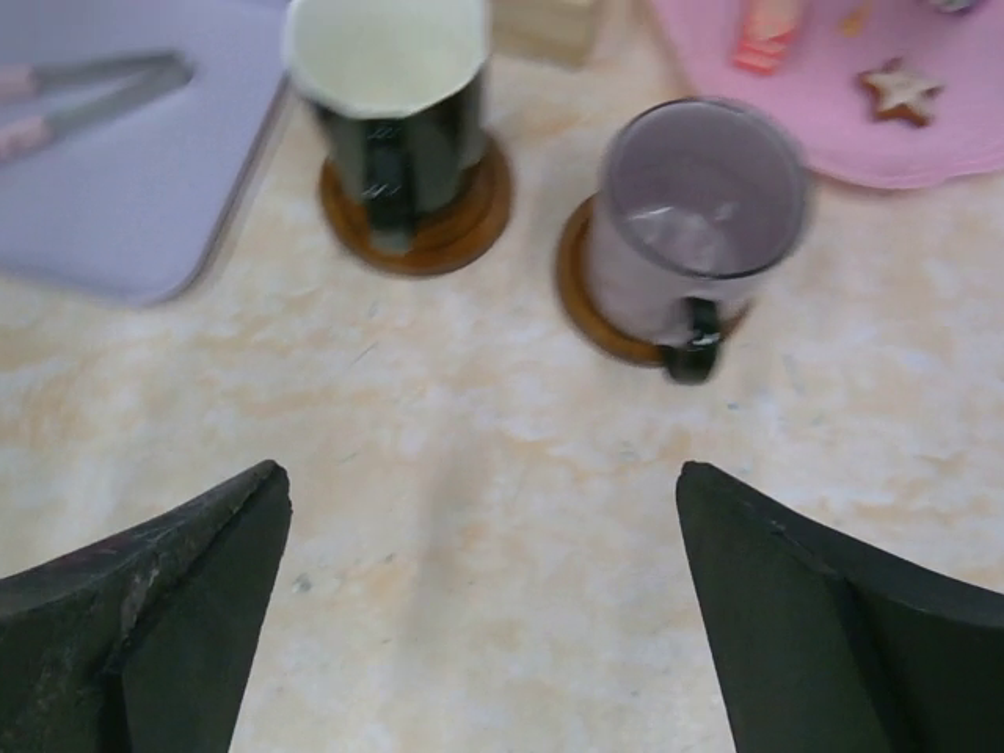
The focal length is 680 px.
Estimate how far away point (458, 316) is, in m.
0.367
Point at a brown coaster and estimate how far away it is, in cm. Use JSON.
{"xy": [457, 234], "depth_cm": 36.7}
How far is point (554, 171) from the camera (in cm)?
39.7
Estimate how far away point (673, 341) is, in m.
0.314
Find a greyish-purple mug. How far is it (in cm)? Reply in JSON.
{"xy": [702, 207], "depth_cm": 33.9}
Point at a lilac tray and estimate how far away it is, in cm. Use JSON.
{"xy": [91, 218], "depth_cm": 37.9}
